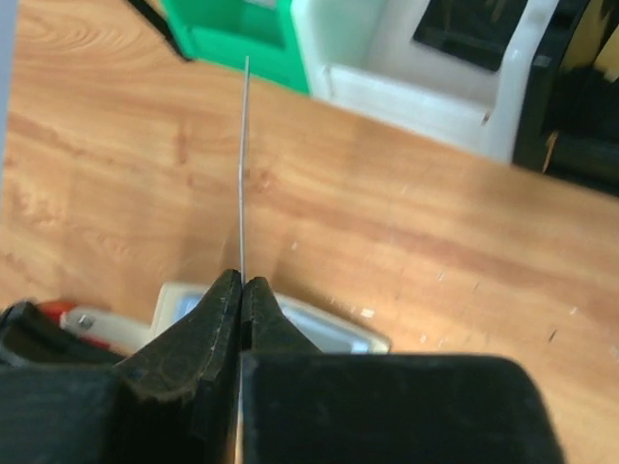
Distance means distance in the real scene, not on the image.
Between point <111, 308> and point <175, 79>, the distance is 23.5 centimeters.
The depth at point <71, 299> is 50.7 centimeters.
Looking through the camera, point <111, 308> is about 46.8 centimeters away.
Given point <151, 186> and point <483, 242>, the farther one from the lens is point <151, 186>.
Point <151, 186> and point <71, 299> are 18.4 centimeters apart.
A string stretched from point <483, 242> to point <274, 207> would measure 14.7 centimeters.
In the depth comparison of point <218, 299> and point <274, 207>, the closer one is point <218, 299>.
